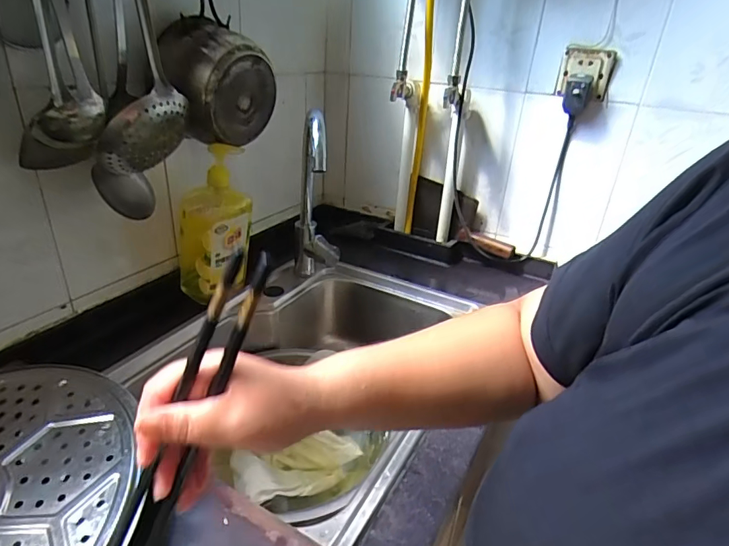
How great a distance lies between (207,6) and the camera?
716 mm

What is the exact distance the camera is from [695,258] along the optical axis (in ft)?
0.71

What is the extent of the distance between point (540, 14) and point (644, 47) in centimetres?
18.8

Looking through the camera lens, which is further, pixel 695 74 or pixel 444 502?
pixel 695 74

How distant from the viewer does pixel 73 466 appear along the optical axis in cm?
42.3

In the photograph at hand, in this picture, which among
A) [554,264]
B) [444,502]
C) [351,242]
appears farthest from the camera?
[351,242]

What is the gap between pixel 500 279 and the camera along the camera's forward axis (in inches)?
40.02

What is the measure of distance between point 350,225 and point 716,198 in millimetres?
970

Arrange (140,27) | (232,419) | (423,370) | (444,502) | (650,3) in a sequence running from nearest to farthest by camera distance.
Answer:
(232,419) → (423,370) → (444,502) → (140,27) → (650,3)

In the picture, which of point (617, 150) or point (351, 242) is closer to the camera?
point (617, 150)

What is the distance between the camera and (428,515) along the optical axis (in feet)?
1.62

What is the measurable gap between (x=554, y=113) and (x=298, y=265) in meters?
0.60

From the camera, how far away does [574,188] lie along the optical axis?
920mm

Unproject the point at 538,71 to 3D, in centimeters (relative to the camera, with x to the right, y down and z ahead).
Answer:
(32.9, -38.2, 88.1)

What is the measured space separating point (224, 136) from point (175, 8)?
230mm

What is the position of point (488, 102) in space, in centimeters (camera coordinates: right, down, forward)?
(25.1, -34.4, 93.8)

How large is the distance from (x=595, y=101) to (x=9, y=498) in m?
0.99

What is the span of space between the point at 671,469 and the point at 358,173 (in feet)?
3.46

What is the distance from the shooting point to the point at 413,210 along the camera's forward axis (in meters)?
1.09

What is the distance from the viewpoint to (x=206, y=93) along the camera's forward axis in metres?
0.70

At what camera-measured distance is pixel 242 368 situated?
274 millimetres

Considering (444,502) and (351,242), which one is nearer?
(444,502)

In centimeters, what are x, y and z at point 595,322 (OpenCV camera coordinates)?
(14.2, 3.1, 28.6)
